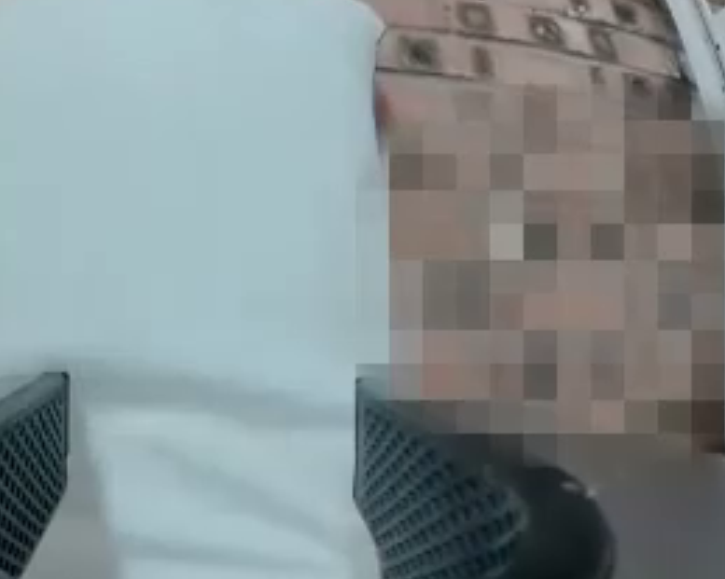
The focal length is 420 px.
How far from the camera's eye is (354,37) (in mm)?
249

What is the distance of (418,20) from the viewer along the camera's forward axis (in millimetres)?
420

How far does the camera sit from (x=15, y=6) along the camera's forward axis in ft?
0.558

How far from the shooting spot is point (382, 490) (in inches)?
4.07

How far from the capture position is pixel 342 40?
239 millimetres

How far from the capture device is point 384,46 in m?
0.406

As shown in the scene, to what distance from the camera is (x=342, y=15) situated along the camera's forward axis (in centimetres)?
25.4

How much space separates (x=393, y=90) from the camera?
404 mm
